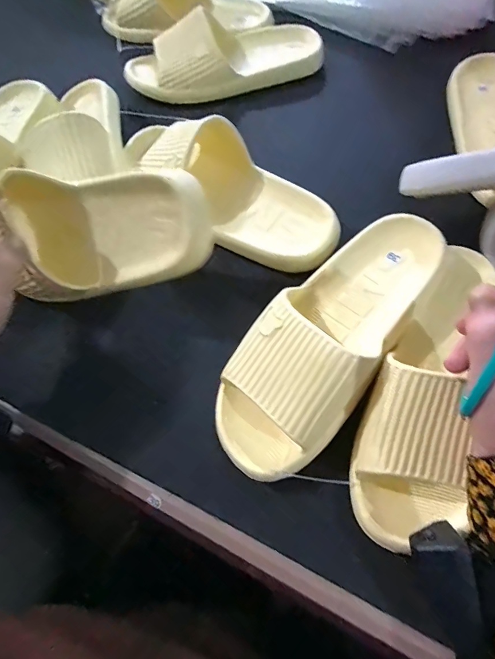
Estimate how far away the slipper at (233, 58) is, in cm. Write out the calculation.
Edge pixels: (124, 78), (315, 30)
Real size across the view ≈ 24.9 cm
Apparent size = √((315 − 124)² + (78 − 30)²) = 197 px
Focal length ≈ 390 px
Distance from the camera = focal length × real size / apparent size = 390 × 24.9 / 197 = 49.3 cm
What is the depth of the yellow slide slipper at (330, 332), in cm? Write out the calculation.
Edge pixels: (415, 215), (242, 473)
Real size across the view ≈ 24.1 cm
Apparent size = √((415 − 242)² + (473 − 215)²) = 311 px
Distance from the camera = focal length × real size / apparent size = 390 × 24.1 / 311 = 30.2 cm
